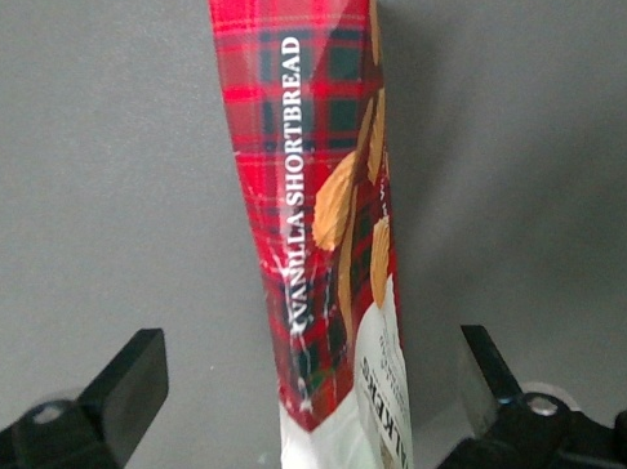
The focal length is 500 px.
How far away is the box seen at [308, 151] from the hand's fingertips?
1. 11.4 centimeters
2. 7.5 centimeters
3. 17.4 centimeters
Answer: 2.
